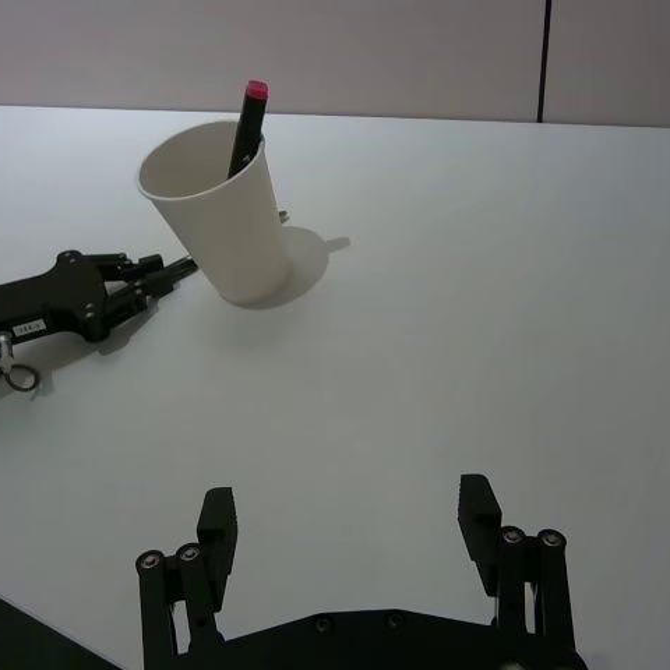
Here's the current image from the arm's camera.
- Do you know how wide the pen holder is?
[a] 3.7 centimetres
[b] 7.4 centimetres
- b
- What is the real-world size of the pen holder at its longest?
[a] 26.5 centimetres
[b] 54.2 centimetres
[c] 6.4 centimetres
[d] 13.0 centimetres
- d
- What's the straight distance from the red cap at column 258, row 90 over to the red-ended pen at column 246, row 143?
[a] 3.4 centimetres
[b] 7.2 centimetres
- a
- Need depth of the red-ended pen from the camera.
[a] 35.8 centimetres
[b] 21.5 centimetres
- a
